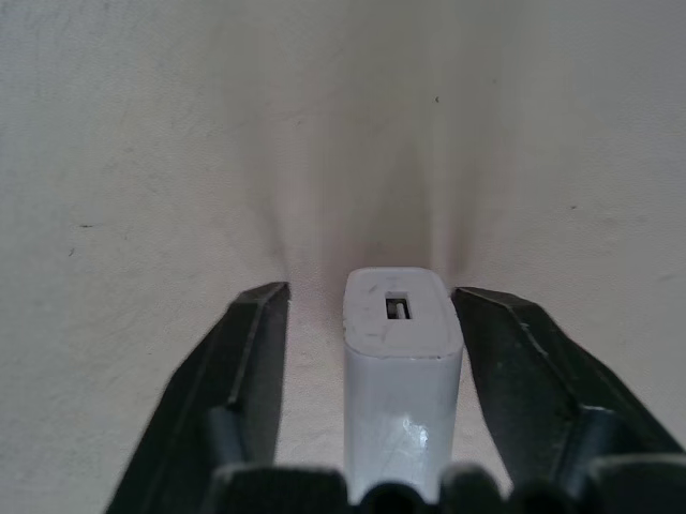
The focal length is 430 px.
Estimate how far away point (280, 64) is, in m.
0.10
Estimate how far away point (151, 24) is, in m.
0.09
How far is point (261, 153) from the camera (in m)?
0.10
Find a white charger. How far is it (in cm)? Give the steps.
Pixel: (402, 354)
Opposite edges: (344, 382), (459, 382)
Span in pixels = 459 - 344 = 115 px
Actual span ≈ 2.3 cm
Depth = focal length × actual span / span in pixels = 430 × 2.3 / 115 = 8.6 cm
